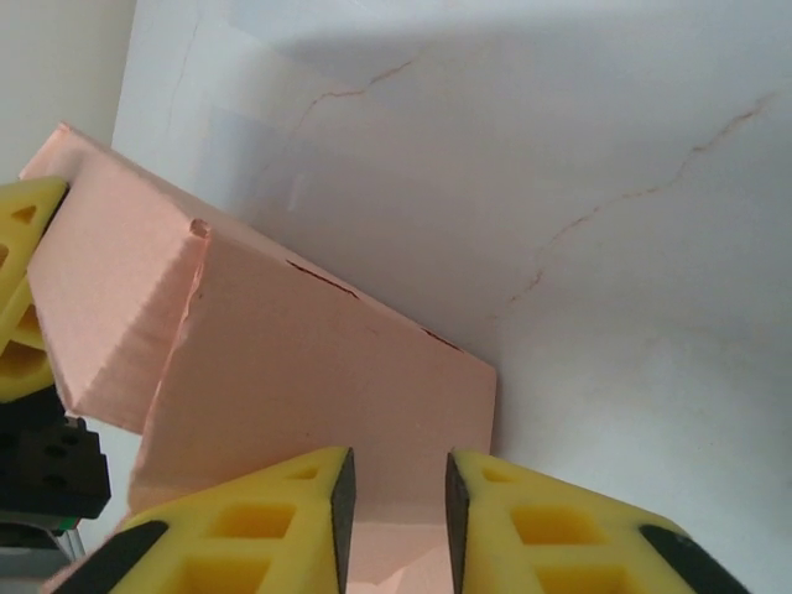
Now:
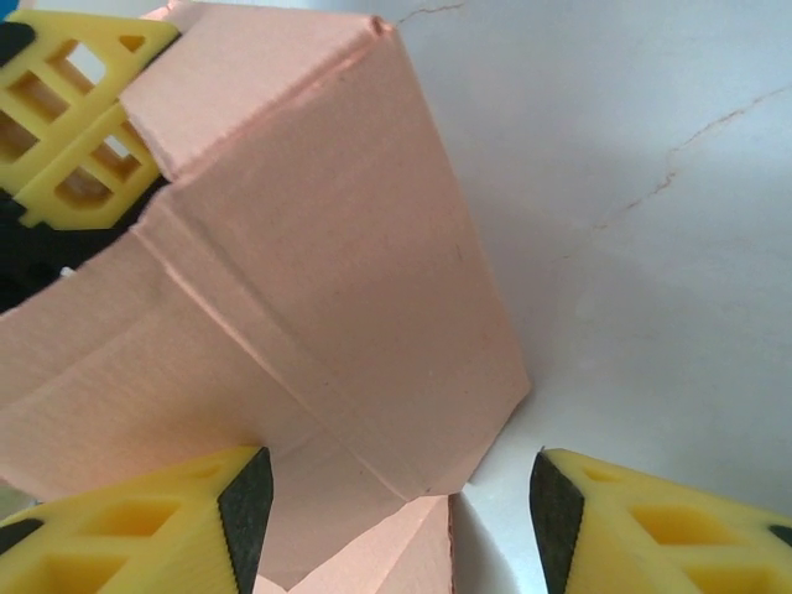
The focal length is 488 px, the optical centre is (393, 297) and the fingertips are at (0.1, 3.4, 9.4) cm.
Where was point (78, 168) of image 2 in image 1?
[11, 342]
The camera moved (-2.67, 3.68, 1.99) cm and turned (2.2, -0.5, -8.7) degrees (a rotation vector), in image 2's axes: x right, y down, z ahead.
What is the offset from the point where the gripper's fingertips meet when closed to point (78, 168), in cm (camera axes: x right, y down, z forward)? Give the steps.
Same point in image 1: (11, 342)
Lens distortion: small
With the camera's turn undone = (11, 342) rotated by (-2.2, 0.5, 8.7) degrees = (13, 303)
Disparity in y = 303 - 168 = 135 px
Pixels from centre = 303 - 297 = 6 px
Depth = (focal length * move down - pixels from centre * move ahead) / disparity = (488 * 3.68 - 6 * 1.99) / 135 = (1795.84 - 11.94) / 135 = 1783.9 / 135 = 13.2 cm
Right of the camera = (x - centre x) * depth / focal length = (78 - 393) * 13.2 / 488 = -8.5 cm
Down from the camera = (y - centre y) * depth / focal length = (168 - 297) * 13.2 / 488 = -3.5 cm
Offset = (right, down, depth) - fingertips = (-8.5, -3.5, 13.2) - (0.1, 3.4, 9.4) = (-8.6, -6.9, 3.8) cm
Would the fingertips close on that exact spot? no
